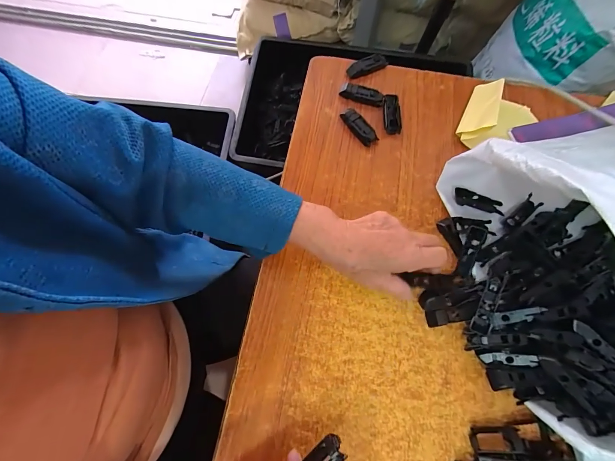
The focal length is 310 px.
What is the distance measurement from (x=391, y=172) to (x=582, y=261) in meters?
0.240

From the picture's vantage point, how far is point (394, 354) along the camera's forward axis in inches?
13.56

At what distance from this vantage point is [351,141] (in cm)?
44.6

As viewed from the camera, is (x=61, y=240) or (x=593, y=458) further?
(x=593, y=458)

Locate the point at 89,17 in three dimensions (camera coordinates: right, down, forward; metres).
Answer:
(-0.959, -0.939, 1.370)

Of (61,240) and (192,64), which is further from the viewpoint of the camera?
(192,64)

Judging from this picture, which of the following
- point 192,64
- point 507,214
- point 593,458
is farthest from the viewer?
point 192,64

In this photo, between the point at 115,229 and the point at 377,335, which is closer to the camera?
the point at 115,229

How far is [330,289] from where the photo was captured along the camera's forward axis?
1.212 feet

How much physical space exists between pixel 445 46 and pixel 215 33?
91.3cm

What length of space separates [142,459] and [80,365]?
0.534ft

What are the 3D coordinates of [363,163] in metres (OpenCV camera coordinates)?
(0.078, -0.094, 0.432)

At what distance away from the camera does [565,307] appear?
1.062 feet

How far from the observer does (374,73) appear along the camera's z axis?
48.6cm

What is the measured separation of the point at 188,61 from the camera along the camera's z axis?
4.237 ft

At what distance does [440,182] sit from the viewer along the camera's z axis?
396 mm

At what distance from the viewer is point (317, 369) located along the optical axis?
33.9 centimetres

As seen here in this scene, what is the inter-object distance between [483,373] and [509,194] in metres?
0.224

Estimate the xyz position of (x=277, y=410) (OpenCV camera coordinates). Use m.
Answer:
(-0.030, 0.187, 0.323)

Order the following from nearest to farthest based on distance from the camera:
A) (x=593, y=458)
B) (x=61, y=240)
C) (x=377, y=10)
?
(x=61, y=240) < (x=593, y=458) < (x=377, y=10)

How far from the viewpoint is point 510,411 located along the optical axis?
0.324 m

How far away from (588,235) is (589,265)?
50 mm

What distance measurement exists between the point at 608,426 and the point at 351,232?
0.303 metres
